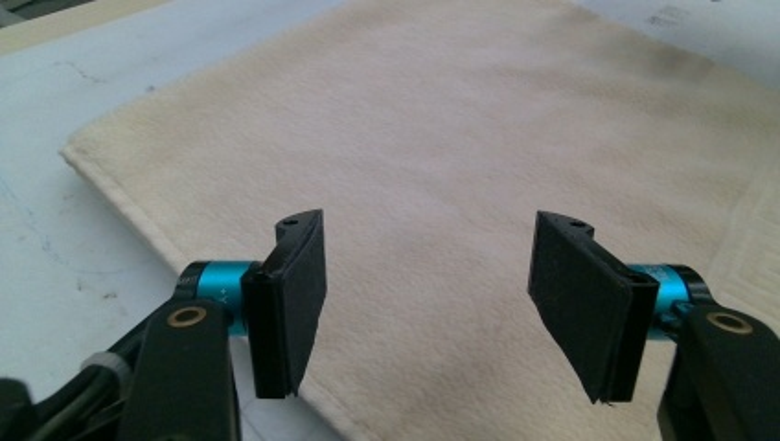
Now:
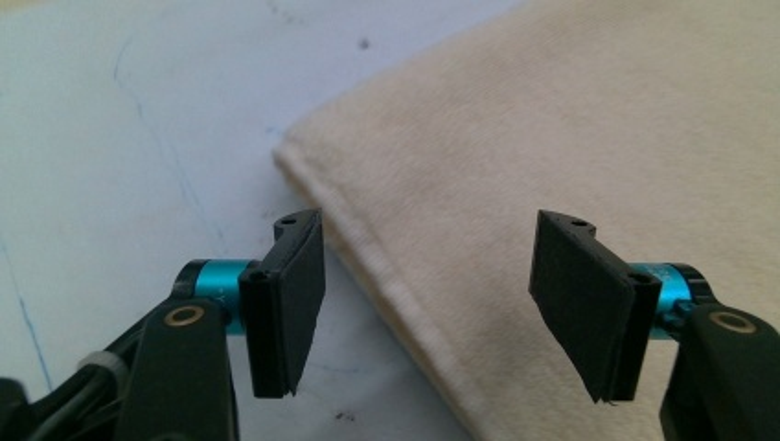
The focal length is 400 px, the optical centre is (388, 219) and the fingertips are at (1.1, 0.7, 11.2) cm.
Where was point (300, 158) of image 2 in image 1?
[83, 157]
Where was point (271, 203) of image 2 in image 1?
[68, 191]
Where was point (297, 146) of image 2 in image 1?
[78, 147]
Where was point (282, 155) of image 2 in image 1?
[68, 154]
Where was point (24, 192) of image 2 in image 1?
out of view
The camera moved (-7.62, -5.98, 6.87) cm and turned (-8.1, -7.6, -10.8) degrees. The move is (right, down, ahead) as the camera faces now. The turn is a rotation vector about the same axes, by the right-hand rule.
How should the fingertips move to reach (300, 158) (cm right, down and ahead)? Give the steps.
In image 1: (83, 157)
Lens distortion: small
Corrected for the turn = (83, 157) rotated by (8.1, 7.6, 10.8) degrees = (170, 56)
Parallax in x = 170 − 300 = -130 px
Pixels from centre = 170 − 388 = -218 px
Depth = (focal length × move right − pixels from centre × move ahead) / parallax = (400 × (-7.62) − (-218) × 6.87) / (-130) = (-3048 − (-1497.66)) / (-130) = -1550.34 / (-130) = 11.9 cm
Right of the camera = (x − centre x) × depth / focal length = (300 − 388) × 11.9 / 400 = -2.6 cm
Down from the camera = (y − centre y) × depth / focal length = (158 − 219) × 11.9 / 400 = -1.8 cm
From the fingertips = (right, down, depth) − fingertips = (-2.6, -1.8, 11.9) − (1.1, 0.7, 11.2) = (-3.7, -2.5, 0.7) cm
Between the fingers? no
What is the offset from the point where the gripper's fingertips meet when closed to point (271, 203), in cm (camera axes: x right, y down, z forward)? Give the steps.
In image 1: (68, 191)
Lens distortion: small
Corrected for the turn = (68, 191) rotated by (8.1, 7.6, 10.8) degrees = (154, 87)
Parallax in x = 154 − 271 = -117 px
Pixels from centre = 154 − 388 = -234 px
Depth = (focal length × move right − pixels from centre × move ahead) / parallax = (400 × (-7.62) − (-234) × 6.87) / (-117) = (-3048 − (-1607.58)) / (-117) = -1440.42 / (-117) = 12.3 cm
Right of the camera = (x − centre x) × depth / focal length = (271 − 388) × 12.3 / 400 = -3.6 cm
Down from the camera = (y − centre y) × depth / focal length = (203 − 219) × 12.3 / 400 = -0.5 cm
From the fingertips = (right, down, depth) − fingertips = (-3.6, -0.5, 12.3) − (1.1, 0.7, 11.2) = (-4.7, -1.2, 1.1) cm
Between the fingers? maybe
